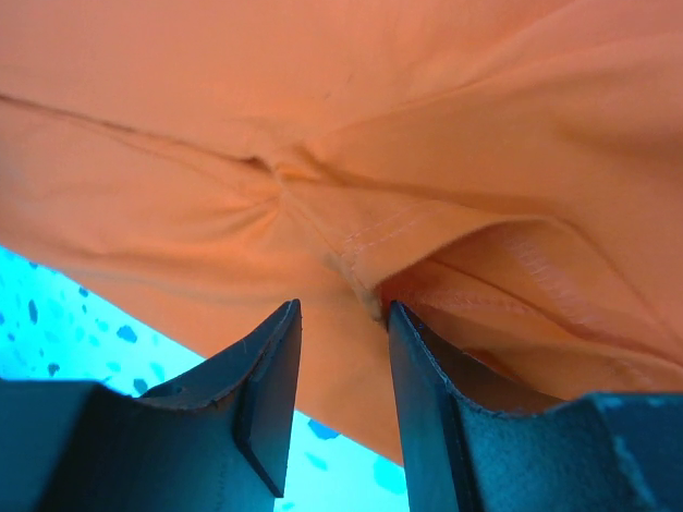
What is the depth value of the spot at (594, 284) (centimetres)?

approximately 13.0 centimetres

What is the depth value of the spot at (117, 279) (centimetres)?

approximately 25.8 centimetres

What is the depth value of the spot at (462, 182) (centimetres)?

approximately 14.3 centimetres

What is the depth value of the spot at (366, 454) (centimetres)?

approximately 20.2 centimetres

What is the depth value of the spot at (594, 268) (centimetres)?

approximately 12.9 centimetres

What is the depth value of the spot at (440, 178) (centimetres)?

approximately 14.6 centimetres

